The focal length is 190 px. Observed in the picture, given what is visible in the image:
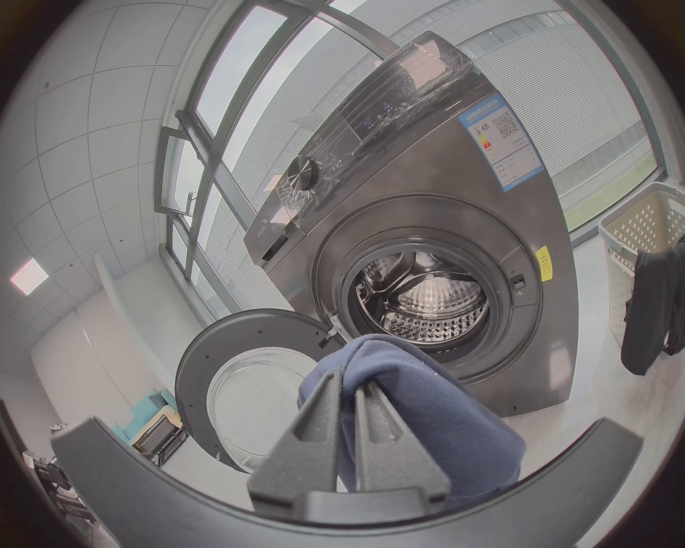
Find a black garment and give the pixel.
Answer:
(653,307)

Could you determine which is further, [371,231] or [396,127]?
[371,231]

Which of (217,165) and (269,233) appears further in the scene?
(217,165)

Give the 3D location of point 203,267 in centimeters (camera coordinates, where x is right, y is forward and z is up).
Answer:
(-204.4, 231.3, 8.9)

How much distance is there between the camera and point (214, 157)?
134.1 centimetres

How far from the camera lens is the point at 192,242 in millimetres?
2281

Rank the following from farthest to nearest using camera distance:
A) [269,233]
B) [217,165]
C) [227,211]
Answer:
[227,211] → [217,165] → [269,233]

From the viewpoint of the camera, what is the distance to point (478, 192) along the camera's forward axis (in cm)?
19.2

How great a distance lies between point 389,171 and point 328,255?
0.629ft

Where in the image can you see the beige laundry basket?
(642, 229)

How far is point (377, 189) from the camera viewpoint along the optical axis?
0.252m

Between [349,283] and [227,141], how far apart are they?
5.877 feet

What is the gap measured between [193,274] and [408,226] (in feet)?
12.792

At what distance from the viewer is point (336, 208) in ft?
0.971

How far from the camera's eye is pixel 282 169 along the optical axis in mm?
1170

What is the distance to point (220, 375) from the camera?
1.036 feet

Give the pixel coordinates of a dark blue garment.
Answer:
[435,421]

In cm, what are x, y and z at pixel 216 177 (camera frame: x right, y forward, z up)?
(-110.7, 130.8, 83.5)

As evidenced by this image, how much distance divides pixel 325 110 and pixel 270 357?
1.242m

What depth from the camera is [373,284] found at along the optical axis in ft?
2.356
